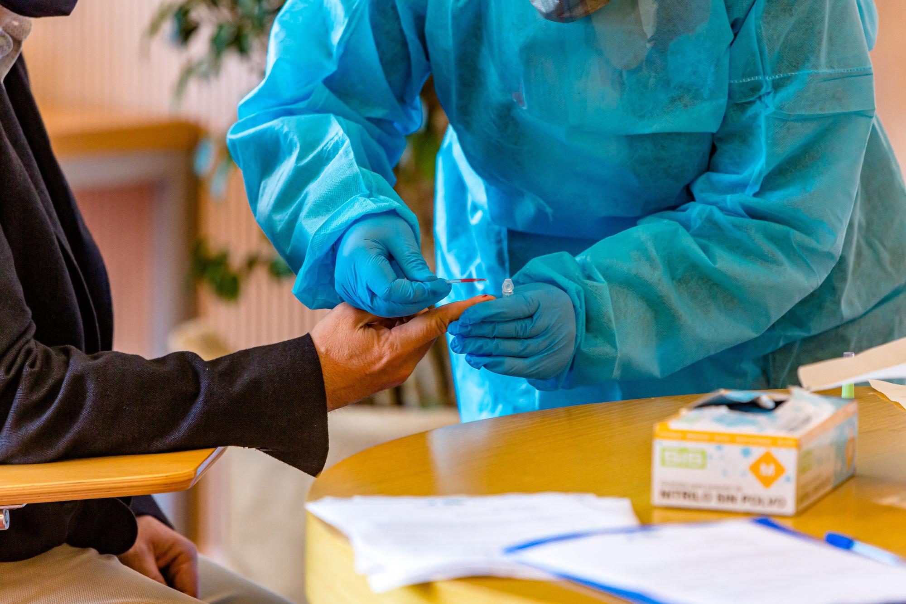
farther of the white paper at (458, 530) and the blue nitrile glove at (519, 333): blue nitrile glove
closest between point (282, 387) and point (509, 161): point (282, 387)
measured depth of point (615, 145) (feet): 5.5
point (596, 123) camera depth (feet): 5.4
